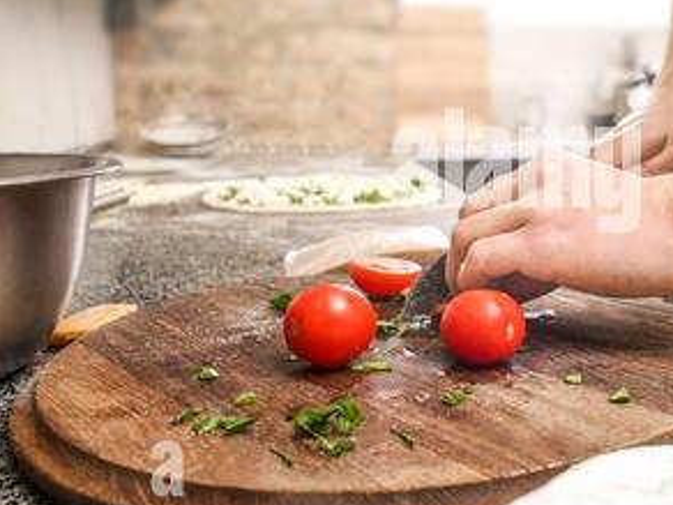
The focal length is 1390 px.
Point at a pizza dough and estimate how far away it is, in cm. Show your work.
Position in the image: (326, 192)
Opposite edges: (201, 197), (439, 187)
Span in pixels = √((439 − 201)² + (197 − 187)²) = 238 px
Actual span ≈ 27.0 cm
Distance from the camera = focal length × actual span / span in pixels = 1390 × 27.0 / 238 = 157.7 cm
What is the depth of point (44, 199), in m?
0.742
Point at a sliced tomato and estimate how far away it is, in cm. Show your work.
Position in the image: (383, 275)
Opposite edges: (351, 275), (418, 275)
Span in pixels = 418 − 351 = 67 px
Actual span ≈ 4.5 cm
Distance from the camera = focal length × actual span / span in pixels = 1390 × 4.5 / 67 = 93.4 cm
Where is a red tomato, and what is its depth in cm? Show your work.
Position in the image: (330, 326)
Opposite edges: (284, 328), (374, 321)
Span in pixels = √((374 − 284)² + (328 − 321)²) = 90 px
Actual span ≈ 4.9 cm
Distance from the camera = focal length × actual span / span in pixels = 1390 × 4.9 / 90 = 75.7 cm
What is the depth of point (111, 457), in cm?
65.6
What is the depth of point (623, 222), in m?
0.766
